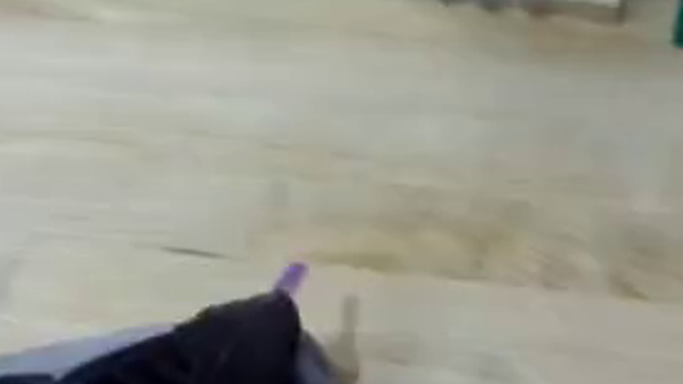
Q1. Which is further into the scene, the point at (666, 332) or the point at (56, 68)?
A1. the point at (56, 68)

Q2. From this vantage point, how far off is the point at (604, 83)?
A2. 47.5cm

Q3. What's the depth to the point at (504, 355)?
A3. 42.6cm

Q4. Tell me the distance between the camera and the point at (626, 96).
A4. 46.9cm

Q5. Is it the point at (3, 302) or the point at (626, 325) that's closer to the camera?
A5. the point at (626, 325)

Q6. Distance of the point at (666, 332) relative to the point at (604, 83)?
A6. 14.1cm

